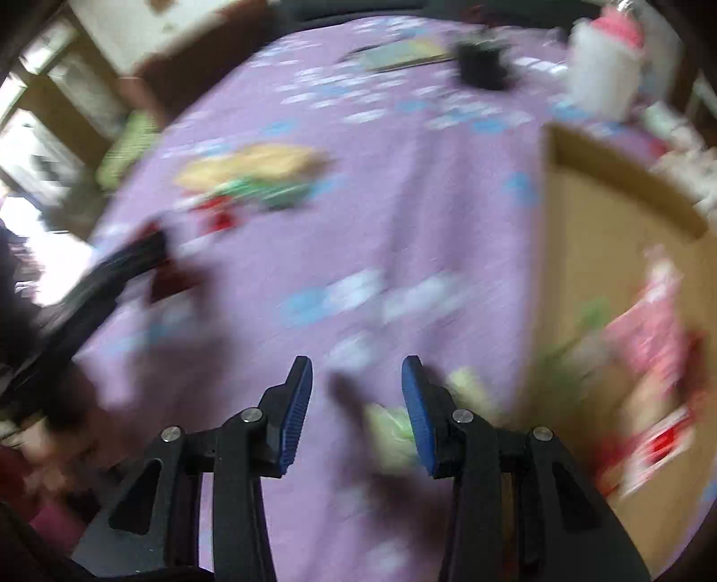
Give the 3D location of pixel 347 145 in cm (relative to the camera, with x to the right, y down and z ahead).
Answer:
(-0.6, -11.9, 19.6)

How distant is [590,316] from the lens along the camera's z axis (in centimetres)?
11.3

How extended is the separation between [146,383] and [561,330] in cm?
28.5

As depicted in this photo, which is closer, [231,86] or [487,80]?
[487,80]

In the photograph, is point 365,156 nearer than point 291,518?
No

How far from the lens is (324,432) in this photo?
0.426ft

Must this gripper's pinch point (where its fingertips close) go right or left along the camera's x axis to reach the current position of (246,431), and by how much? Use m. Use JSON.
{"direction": "left", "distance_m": 0.033}

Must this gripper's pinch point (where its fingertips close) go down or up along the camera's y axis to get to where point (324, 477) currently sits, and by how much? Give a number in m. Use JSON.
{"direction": "down", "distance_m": 0.059}

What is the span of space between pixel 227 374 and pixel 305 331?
59 mm

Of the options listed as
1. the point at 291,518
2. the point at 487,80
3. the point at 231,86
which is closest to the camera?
the point at 291,518

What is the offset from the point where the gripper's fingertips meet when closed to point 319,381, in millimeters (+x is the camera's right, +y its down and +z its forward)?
(-20, 9, 11)

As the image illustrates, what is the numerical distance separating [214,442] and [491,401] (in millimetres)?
120

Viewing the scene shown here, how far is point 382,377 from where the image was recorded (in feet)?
0.436

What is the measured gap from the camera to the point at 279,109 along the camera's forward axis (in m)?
0.248

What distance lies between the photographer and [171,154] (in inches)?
10.87

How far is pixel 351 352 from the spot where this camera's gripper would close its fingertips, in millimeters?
14

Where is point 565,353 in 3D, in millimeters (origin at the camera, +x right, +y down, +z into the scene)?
(110, 31, 111)

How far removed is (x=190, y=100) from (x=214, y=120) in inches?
42.23

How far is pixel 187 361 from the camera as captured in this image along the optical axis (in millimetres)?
163

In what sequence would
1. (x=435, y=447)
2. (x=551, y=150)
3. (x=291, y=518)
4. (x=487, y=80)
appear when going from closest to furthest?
1. (x=435, y=447)
2. (x=291, y=518)
3. (x=551, y=150)
4. (x=487, y=80)

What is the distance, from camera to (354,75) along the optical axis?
250 millimetres

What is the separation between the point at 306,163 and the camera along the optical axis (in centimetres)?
18.8

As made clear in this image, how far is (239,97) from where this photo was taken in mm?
292

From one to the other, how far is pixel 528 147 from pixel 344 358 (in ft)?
0.663

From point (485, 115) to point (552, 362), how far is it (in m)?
0.201

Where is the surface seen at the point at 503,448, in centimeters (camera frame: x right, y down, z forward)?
(4.5, 4.6, 6.5)
